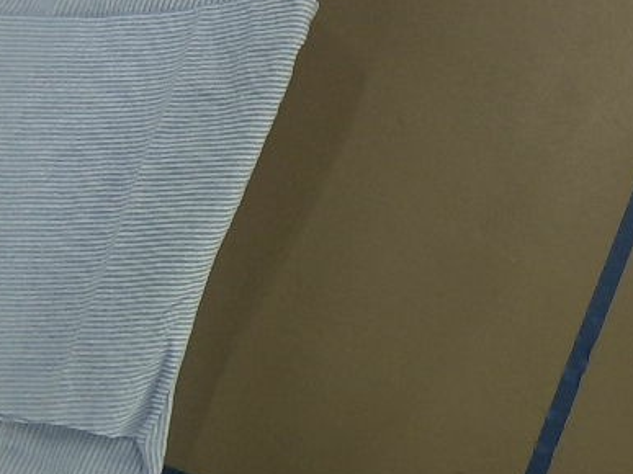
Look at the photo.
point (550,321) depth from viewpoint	0.36 m
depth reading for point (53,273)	0.37 m
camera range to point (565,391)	0.36 m
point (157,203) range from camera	0.37 m
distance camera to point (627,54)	0.38 m
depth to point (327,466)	0.36 m
